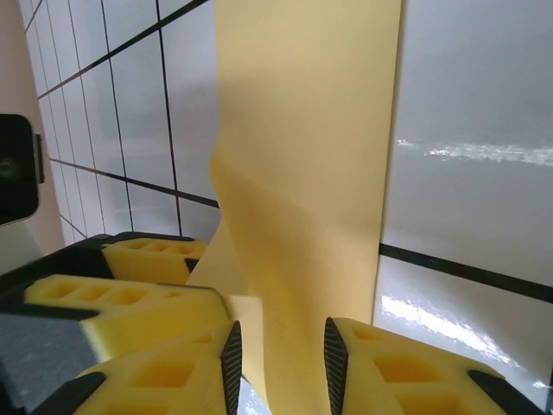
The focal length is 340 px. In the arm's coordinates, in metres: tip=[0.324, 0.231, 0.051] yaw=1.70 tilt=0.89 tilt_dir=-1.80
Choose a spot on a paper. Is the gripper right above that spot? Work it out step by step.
Paper: at (302, 174)
Going straight down, the gripper lands at: (369, 294)
Gap right in the image ≈ -0.030 m
Gap up in the image ≈ 0.040 m
Image right, in the arm's axes = (cos(yaw), sin(yaw)) = (cos(1.70), sin(1.70)) = (-0.129, 0.992)
Image up, in the arm's axes = (-sin(yaw), cos(yaw)) = (-0.992, -0.129)
Move = gap right × image right + gap up × image up = -0.030 × (-0.129, 0.992) + 0.040 × (-0.992, -0.129) = (-0.036, -0.035) m
Target = tip + move = (0.324, 0.231) + (-0.036, -0.035) = (0.288, 0.196) m
Distance to move = √((-0.036)² + (-0.035)²) = 0.050 m
Lined up (within 0.02 m)? 0.050 ≥ 0.02, so no
